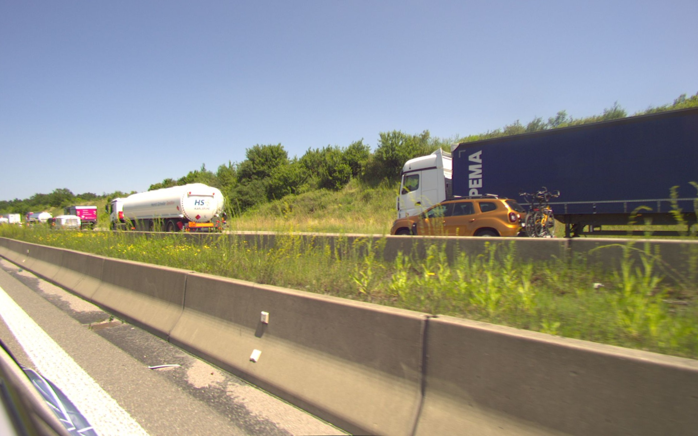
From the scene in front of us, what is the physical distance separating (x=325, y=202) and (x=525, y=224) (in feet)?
94.7

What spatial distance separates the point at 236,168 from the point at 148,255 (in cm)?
5303

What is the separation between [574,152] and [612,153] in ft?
3.31

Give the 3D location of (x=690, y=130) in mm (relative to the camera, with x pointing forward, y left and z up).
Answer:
(10097, -9668, 2347)

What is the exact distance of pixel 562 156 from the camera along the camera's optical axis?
12143 mm

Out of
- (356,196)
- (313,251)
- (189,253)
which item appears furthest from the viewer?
(356,196)

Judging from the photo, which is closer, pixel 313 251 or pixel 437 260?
pixel 437 260

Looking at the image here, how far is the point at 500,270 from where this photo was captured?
362 centimetres

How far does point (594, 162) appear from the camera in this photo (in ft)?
37.9

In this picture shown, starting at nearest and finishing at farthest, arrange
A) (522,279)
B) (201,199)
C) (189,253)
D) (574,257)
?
1. (522,279)
2. (574,257)
3. (189,253)
4. (201,199)

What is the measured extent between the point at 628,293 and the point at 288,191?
42237 millimetres

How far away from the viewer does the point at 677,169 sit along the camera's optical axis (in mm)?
10250

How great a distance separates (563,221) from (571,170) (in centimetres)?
397

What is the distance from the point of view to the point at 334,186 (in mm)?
40877

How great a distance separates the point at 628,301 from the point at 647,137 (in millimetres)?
11352

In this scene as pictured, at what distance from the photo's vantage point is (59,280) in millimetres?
8516

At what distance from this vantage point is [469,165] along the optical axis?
561 inches

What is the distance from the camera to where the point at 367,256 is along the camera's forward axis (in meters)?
4.47

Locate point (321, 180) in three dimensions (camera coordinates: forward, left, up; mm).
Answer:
(43701, 2712, 4269)

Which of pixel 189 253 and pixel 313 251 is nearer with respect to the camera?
pixel 313 251

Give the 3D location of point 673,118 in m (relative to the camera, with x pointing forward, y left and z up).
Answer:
(10.34, -9.41, 2.73)

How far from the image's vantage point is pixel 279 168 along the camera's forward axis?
50.2 metres

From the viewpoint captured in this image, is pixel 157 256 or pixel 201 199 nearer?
pixel 157 256
